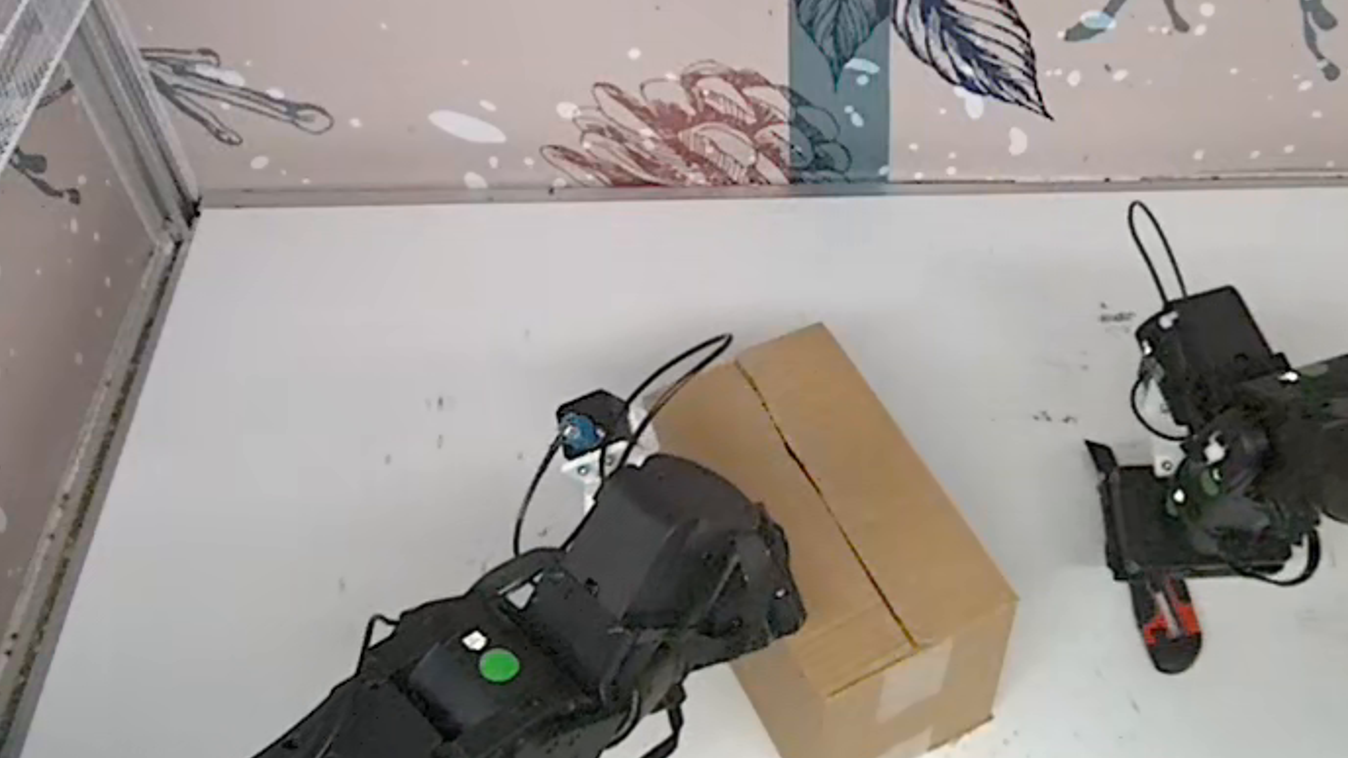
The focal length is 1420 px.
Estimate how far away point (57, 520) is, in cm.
108.8
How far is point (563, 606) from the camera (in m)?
0.595
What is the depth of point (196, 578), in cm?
100.0
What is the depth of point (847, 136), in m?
1.245
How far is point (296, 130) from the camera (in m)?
1.233
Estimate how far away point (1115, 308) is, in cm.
115.8
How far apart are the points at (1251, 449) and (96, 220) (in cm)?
93.7
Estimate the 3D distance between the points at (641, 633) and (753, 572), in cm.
5.4
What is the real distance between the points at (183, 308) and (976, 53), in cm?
69.5
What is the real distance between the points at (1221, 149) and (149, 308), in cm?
94.4
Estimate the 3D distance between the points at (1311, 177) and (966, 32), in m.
0.357
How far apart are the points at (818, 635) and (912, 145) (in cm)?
57.5
